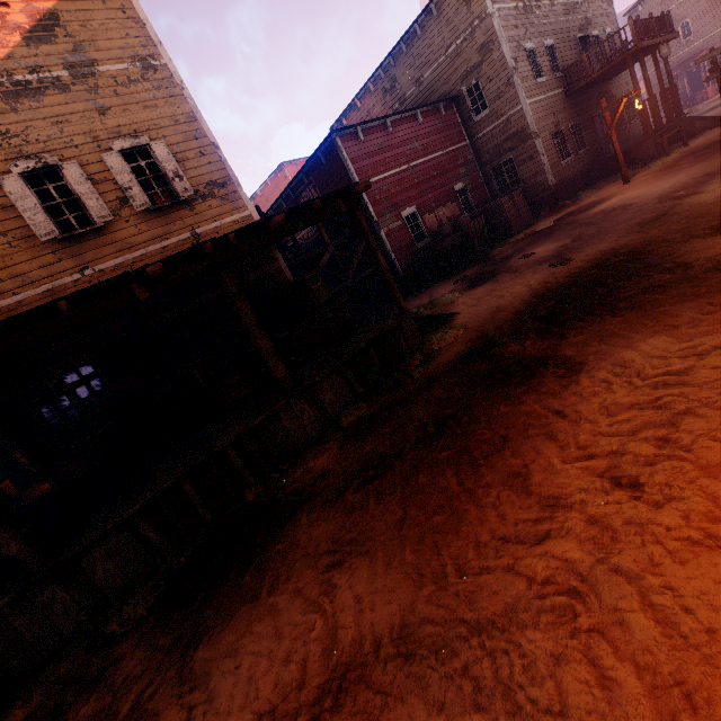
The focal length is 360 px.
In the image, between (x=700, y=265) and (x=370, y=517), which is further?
(x=700, y=265)

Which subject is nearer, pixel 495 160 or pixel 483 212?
pixel 483 212

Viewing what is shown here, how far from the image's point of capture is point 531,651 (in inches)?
83.6

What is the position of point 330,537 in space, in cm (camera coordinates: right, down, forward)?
(-33, 193, 393)

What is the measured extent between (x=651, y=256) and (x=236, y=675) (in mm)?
8685

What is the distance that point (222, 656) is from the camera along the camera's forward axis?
3176mm

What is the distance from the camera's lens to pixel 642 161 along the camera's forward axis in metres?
16.7

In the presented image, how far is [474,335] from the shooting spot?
748 centimetres

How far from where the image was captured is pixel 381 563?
3.25m

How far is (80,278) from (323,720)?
9.16 meters

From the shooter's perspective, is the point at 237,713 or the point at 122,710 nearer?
the point at 237,713

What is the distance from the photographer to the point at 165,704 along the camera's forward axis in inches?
119

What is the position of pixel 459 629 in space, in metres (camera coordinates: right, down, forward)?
(0.66, 1.80, 2.41)

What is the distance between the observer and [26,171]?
7547mm

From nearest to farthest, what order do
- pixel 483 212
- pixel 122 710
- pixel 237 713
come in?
1. pixel 237 713
2. pixel 122 710
3. pixel 483 212

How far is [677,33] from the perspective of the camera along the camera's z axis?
1844 cm

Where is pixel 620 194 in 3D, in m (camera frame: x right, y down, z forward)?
(9.72, -6.22, 13.50)

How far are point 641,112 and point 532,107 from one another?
525 centimetres

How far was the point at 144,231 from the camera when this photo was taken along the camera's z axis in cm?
867

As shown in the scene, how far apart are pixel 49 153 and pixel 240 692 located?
34.1 ft

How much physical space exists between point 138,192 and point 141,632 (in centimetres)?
888

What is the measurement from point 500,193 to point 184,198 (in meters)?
16.6

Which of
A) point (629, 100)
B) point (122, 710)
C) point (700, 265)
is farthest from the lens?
point (629, 100)
